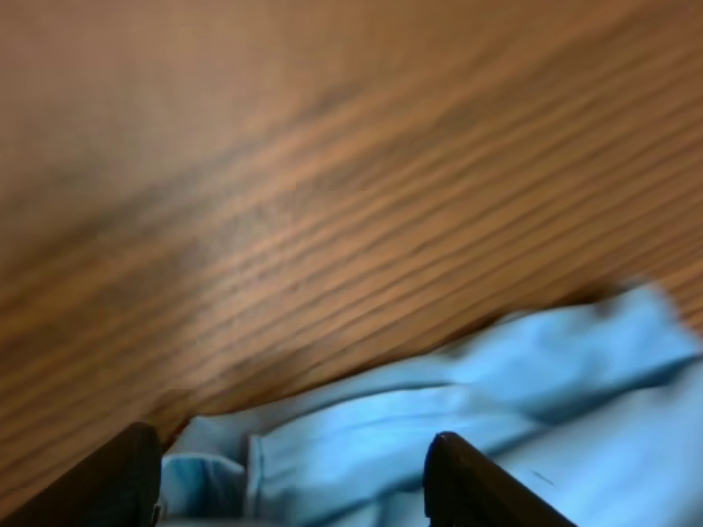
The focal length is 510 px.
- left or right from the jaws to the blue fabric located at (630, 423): right
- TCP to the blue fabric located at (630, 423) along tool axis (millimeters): 95
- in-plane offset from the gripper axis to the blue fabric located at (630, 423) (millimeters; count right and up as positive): 145, -82
